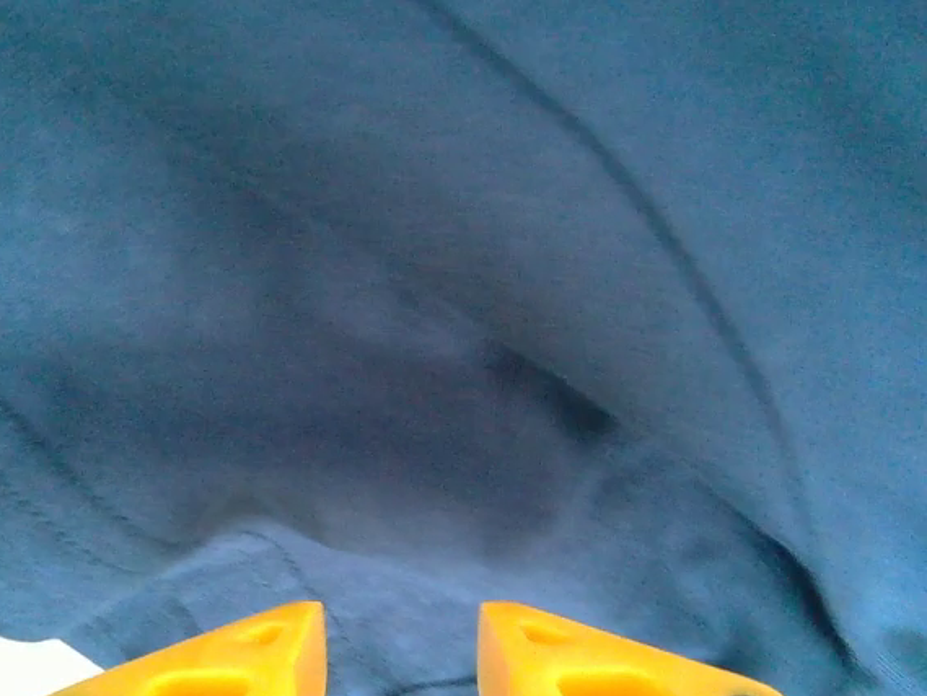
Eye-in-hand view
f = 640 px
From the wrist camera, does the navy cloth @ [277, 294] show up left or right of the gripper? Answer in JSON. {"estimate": "left"}
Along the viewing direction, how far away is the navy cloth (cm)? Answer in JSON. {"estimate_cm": 10.9}
